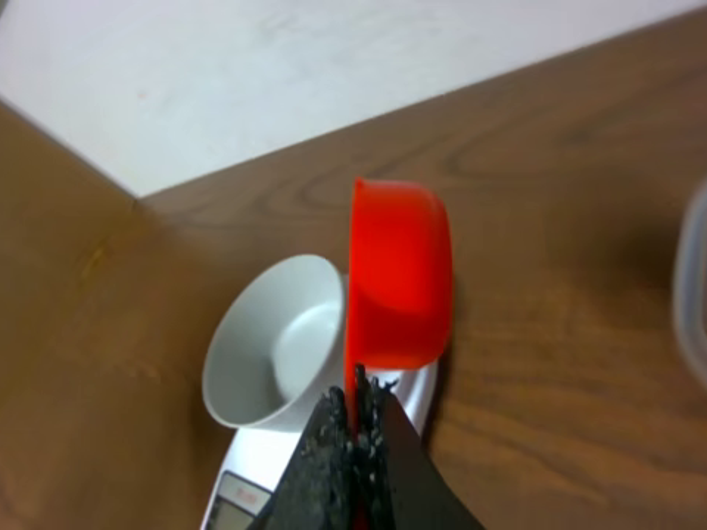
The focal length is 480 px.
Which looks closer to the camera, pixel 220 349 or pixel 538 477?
pixel 538 477

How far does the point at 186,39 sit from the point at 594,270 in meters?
0.510

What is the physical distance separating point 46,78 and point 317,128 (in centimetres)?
47.4

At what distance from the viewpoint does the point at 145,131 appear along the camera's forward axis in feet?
2.504

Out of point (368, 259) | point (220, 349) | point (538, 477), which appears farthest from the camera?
point (220, 349)

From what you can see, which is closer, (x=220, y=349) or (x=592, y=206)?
(x=592, y=206)

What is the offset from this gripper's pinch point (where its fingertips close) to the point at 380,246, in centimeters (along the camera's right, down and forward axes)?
(0.7, -3.8, 0.2)

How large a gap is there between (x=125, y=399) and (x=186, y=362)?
0.346ft

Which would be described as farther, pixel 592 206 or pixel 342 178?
pixel 342 178

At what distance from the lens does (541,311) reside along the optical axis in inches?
11.41

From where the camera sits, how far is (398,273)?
96 mm

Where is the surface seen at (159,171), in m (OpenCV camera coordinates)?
(-0.355, -0.171, 0.865)

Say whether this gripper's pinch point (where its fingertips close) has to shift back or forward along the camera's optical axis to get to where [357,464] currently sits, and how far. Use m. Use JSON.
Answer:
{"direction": "back", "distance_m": 0.022}

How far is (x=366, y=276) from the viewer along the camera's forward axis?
96mm

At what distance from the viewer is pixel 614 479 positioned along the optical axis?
22.0cm

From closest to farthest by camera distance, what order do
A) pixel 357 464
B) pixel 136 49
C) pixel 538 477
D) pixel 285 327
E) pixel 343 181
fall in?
pixel 357 464 < pixel 538 477 < pixel 285 327 < pixel 343 181 < pixel 136 49

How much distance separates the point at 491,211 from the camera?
0.362 meters

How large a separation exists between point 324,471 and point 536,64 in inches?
17.56

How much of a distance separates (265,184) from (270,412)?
0.383 metres

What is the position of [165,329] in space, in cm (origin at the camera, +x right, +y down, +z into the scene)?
(-23.2, 7.9, 58.5)

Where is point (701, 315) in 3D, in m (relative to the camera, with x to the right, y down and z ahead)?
(0.125, 0.018, 0.172)

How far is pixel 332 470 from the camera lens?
2.73 inches

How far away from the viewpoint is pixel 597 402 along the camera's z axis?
24.3 cm

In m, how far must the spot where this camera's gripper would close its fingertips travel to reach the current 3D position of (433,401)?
0.218

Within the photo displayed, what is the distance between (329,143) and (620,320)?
0.412 m

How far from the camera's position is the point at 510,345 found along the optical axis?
0.289 m

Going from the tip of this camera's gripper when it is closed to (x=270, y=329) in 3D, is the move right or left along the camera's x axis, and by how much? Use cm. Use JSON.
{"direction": "left", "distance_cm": 6.0}
